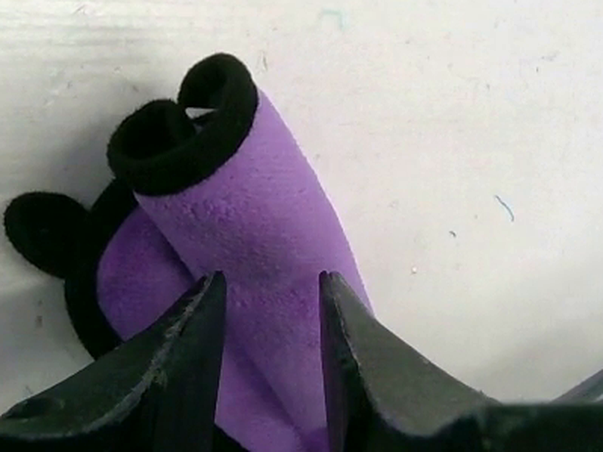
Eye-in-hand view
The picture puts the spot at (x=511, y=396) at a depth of 352 mm.
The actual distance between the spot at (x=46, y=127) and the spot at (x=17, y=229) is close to 30 mm.
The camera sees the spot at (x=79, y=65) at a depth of 172 mm.
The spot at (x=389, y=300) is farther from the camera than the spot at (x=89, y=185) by 92 mm.
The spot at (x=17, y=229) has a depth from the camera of 165 mm.
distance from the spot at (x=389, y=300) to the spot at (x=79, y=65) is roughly 167 mm
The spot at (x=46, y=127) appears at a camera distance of 169 mm.
